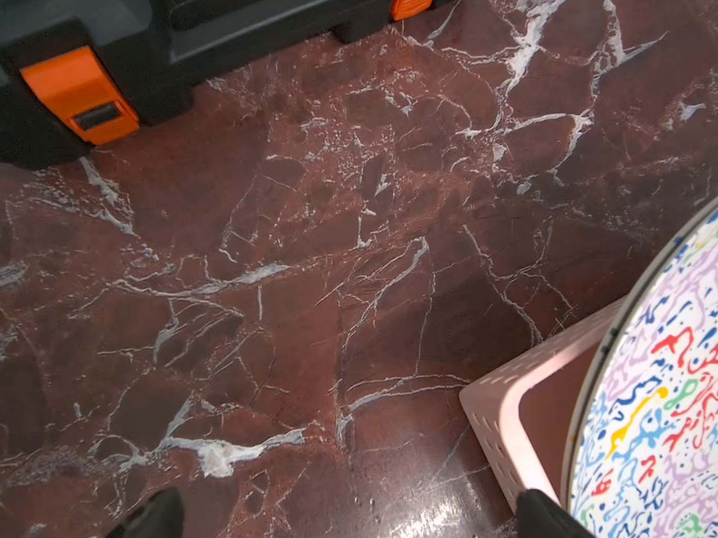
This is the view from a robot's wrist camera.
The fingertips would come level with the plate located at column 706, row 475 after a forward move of 70 mm.
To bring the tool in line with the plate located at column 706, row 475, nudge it right.
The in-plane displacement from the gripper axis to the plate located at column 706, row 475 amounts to 199 mm right and 77 mm down.
